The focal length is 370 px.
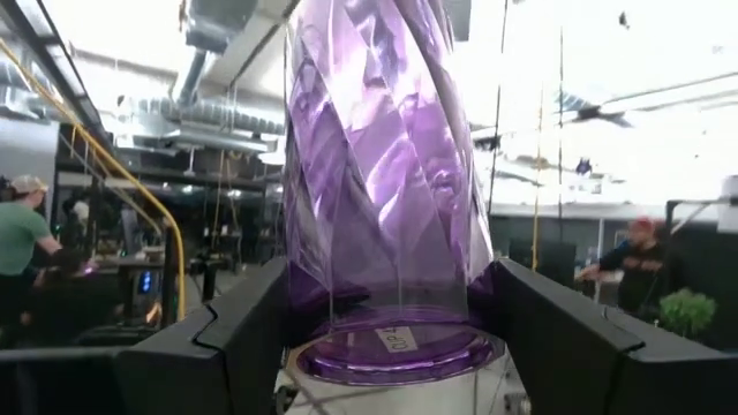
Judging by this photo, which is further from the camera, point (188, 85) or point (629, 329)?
point (188, 85)

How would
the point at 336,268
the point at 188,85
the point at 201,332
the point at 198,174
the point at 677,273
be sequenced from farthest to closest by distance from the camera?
the point at 198,174, the point at 188,85, the point at 677,273, the point at 336,268, the point at 201,332

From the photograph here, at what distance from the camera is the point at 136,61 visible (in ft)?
10.169

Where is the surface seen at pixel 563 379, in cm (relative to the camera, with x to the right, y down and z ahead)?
(4.1, 3.5, 7.5)

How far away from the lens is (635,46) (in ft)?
8.034

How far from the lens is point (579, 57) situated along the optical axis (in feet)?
8.452

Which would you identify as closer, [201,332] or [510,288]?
[201,332]

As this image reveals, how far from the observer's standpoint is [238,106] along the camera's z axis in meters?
3.636

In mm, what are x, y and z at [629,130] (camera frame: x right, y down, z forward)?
(2341, -698, 3256)

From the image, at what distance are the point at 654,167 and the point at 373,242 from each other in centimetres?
403.9

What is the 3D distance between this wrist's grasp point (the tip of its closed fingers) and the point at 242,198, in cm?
409.0

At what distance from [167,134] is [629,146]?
433.2 cm

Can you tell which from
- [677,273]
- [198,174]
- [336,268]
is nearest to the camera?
[336,268]

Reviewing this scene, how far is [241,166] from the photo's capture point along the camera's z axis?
3.998 m

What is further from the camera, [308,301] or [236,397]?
[308,301]

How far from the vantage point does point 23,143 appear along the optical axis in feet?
9.761

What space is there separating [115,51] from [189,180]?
4.373 ft

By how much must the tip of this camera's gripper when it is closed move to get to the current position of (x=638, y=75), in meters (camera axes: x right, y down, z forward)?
(1.984, -0.996, 2.569)

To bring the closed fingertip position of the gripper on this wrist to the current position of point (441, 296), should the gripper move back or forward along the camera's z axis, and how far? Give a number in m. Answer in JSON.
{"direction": "back", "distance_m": 0.021}

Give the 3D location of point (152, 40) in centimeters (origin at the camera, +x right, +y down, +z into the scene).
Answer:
(-164.9, -131.9, 287.8)

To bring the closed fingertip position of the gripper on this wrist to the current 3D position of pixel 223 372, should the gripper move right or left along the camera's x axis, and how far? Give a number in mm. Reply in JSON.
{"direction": "left", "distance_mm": 33}

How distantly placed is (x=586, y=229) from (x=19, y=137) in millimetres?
4897

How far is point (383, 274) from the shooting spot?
3.46 inches

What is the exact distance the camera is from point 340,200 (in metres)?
0.095

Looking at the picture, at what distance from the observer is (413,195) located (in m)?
0.093

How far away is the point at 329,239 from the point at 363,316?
0.021m

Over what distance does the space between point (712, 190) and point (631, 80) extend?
4.007 ft
